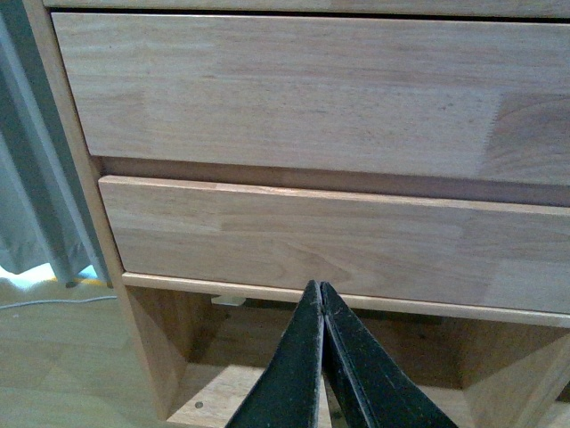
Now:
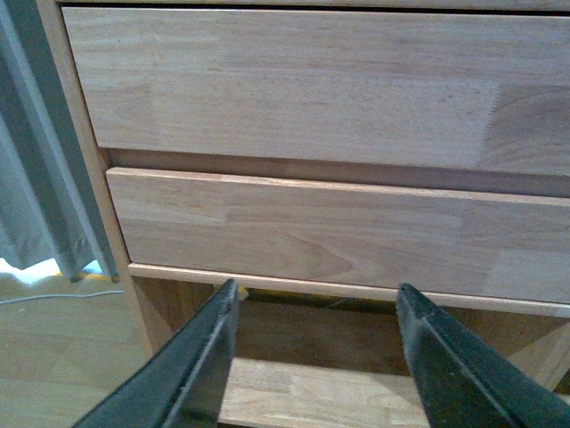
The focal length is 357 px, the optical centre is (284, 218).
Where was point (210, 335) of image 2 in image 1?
on the gripper
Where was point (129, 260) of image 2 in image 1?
[123, 270]
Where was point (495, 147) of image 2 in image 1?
[497, 156]
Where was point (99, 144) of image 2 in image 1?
[91, 152]
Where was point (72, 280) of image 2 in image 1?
[67, 285]
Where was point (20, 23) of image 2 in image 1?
[14, 26]
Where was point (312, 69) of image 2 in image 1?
[309, 76]
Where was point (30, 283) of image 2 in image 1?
[25, 289]
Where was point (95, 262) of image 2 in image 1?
[91, 267]
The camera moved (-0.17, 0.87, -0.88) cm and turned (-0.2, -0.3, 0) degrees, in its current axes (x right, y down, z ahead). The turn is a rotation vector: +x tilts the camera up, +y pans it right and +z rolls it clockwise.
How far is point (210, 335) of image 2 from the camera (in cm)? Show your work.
Match in image 1: it moves with the camera, so can't triangulate
Estimated depth ~ 7.6 cm
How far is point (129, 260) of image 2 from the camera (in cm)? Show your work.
Match in image 1: (123, 270)
Lens distortion: small
Without the rotation = (123, 270) rotated by (0.2, 0.3, 0) degrees = (125, 269)
Disparity in y = 269 - 260 = 9 px, too small to triangulate
Estimated depth ~ 46.2 cm
